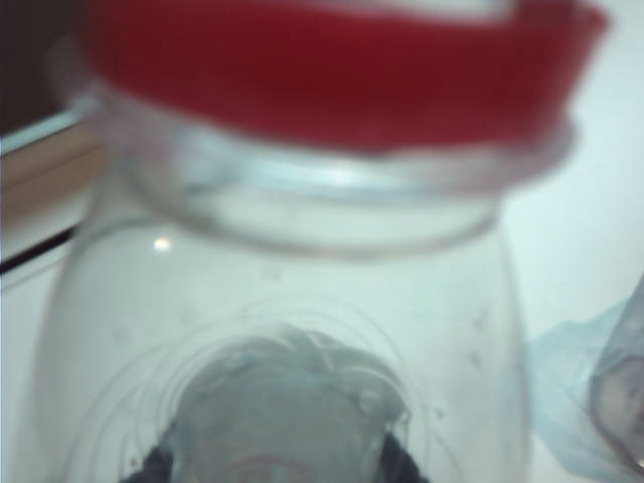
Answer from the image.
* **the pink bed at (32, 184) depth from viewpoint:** not in the image
